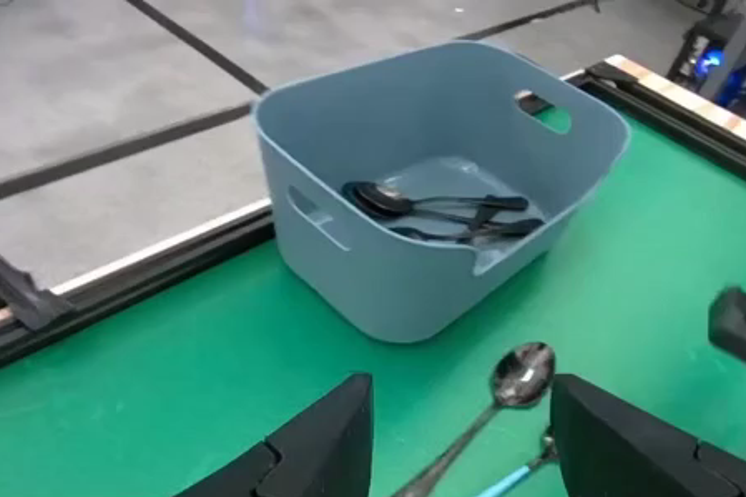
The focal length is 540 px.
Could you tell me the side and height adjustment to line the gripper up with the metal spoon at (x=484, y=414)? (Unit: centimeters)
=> 3.6 centimeters to the right, 13.8 centimeters down
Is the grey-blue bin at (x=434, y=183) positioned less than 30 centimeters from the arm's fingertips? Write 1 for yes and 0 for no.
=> 0
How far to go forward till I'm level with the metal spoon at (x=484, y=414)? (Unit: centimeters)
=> 21.9 centimeters
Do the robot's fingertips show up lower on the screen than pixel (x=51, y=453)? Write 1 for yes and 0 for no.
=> 0
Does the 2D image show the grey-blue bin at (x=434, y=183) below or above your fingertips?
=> above
